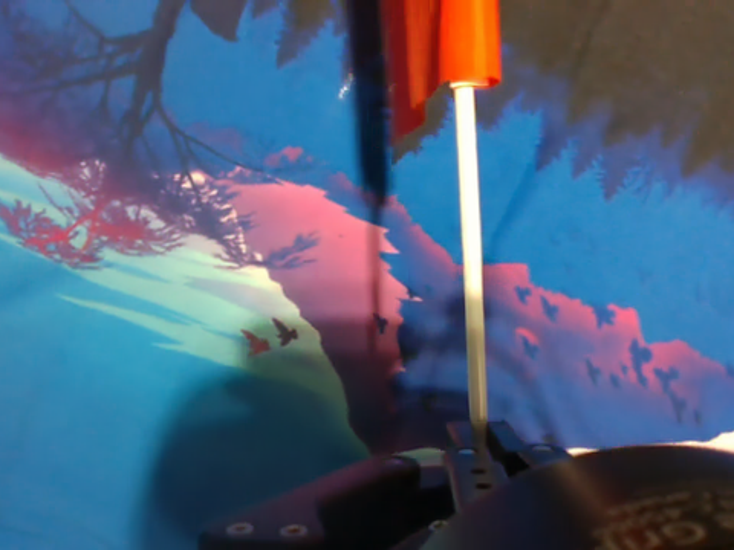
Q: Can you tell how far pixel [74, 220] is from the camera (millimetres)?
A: 422 millimetres
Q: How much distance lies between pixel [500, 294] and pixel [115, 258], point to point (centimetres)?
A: 24.1 centimetres
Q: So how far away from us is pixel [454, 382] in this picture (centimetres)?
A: 44.4 centimetres
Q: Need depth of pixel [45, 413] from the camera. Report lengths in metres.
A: 0.435 metres
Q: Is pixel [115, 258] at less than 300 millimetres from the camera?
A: no
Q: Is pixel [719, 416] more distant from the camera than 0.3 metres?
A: yes
